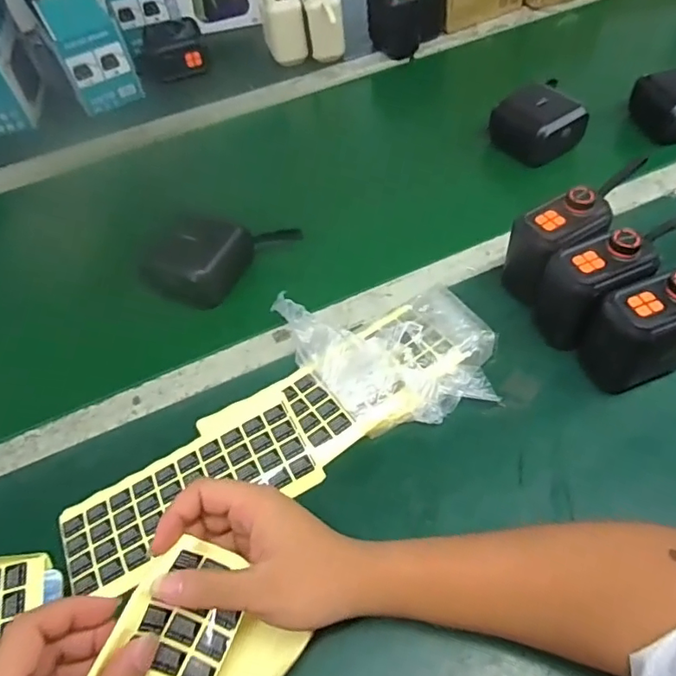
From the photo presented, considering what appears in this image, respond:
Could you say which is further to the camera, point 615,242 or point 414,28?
point 414,28

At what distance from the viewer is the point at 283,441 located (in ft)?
1.50

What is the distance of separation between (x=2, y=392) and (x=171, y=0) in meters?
0.73

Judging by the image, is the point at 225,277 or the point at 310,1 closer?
the point at 225,277

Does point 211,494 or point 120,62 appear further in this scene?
point 120,62

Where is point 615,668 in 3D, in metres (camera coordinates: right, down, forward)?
(0.162, 0.193, 0.302)

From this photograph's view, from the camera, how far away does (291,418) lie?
465 millimetres

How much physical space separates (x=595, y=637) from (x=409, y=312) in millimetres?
297

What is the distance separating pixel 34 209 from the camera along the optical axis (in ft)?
2.99

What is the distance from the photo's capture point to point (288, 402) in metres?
0.48

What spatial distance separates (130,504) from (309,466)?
14.7 centimetres

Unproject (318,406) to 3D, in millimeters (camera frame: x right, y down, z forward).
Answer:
(-16, 61, 474)

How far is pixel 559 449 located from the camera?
1.502 feet

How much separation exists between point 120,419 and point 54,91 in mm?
648

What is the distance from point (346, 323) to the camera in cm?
50.8

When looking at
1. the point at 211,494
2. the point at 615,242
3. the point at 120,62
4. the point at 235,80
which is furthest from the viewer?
the point at 235,80

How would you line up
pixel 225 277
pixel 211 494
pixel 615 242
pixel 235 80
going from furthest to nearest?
1. pixel 235 80
2. pixel 225 277
3. pixel 615 242
4. pixel 211 494

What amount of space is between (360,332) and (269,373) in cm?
9.3

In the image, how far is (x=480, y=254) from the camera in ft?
1.83

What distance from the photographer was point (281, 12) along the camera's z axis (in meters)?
0.79

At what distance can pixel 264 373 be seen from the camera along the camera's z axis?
1.665ft

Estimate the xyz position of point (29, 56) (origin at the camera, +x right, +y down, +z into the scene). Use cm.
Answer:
(-47.4, -43.5, 87.1)

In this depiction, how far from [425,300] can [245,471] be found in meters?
0.23
